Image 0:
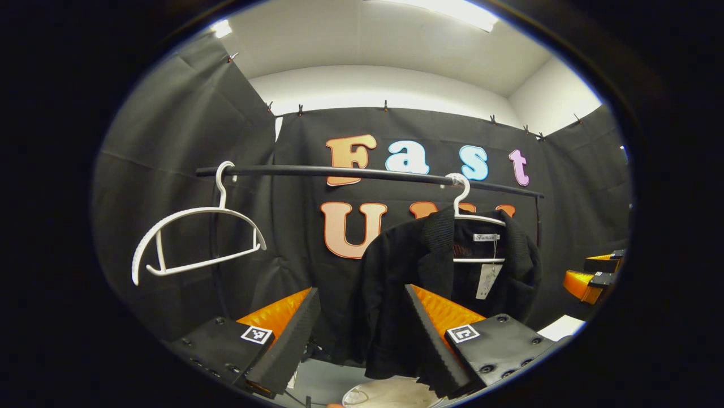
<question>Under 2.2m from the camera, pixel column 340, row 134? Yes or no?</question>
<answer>yes</answer>
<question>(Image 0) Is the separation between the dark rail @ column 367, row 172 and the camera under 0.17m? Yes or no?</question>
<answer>no</answer>
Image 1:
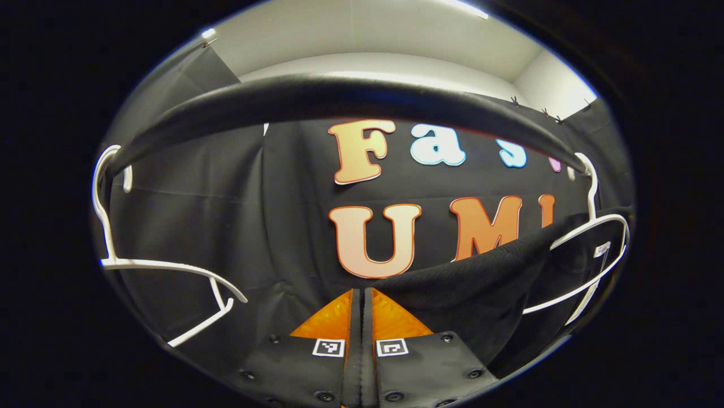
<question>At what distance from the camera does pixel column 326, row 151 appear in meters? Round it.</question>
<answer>0.74</answer>
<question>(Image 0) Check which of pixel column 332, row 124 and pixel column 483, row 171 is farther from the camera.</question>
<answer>pixel column 332, row 124</answer>
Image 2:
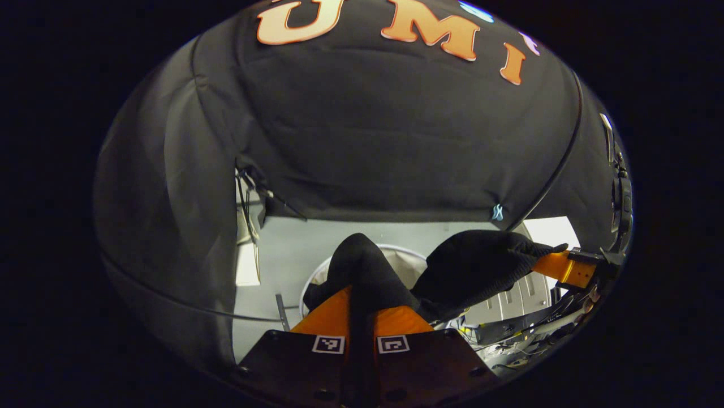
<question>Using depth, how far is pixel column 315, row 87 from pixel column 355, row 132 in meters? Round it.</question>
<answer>0.26</answer>
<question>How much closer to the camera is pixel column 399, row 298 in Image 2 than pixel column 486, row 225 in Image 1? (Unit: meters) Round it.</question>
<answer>0.44</answer>
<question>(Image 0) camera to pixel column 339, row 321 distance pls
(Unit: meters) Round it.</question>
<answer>0.88</answer>
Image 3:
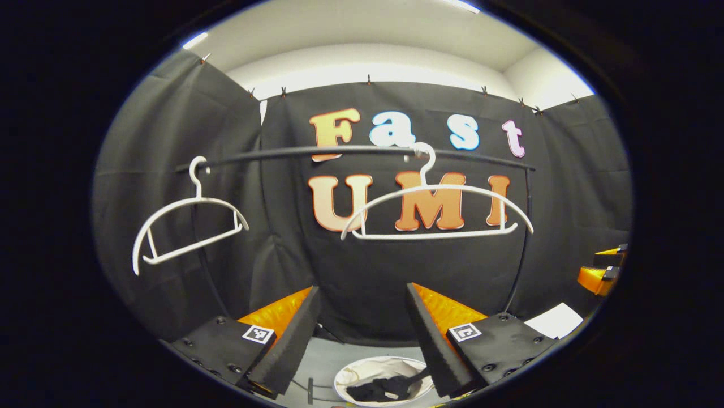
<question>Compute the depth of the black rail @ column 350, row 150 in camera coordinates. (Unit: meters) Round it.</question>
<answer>0.32</answer>
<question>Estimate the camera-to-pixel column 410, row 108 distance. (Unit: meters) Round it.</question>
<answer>0.81</answer>
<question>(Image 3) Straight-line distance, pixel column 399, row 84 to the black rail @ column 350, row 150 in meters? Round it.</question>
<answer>0.86</answer>
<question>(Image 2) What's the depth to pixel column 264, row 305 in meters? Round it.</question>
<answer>0.67</answer>
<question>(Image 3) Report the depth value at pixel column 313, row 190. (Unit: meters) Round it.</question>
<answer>0.92</answer>
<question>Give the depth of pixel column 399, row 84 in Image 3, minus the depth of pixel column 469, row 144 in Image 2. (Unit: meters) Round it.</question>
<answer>0.16</answer>
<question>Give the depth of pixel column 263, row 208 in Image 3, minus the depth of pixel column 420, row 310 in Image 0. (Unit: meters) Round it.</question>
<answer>0.80</answer>
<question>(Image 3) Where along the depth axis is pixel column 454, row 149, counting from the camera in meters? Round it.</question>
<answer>0.78</answer>
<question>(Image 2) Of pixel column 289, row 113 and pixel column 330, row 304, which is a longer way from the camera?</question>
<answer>pixel column 289, row 113</answer>
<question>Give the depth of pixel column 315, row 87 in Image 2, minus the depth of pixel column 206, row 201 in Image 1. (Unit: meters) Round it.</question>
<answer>0.07</answer>
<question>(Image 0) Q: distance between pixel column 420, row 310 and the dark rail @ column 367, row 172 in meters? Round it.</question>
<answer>0.26</answer>
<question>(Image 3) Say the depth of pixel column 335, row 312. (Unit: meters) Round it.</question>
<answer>1.03</answer>
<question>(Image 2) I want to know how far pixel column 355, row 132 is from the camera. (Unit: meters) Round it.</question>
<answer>0.65</answer>
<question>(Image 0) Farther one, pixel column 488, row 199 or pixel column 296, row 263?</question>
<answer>pixel column 296, row 263</answer>
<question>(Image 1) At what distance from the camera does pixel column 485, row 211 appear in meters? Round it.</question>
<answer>0.57</answer>
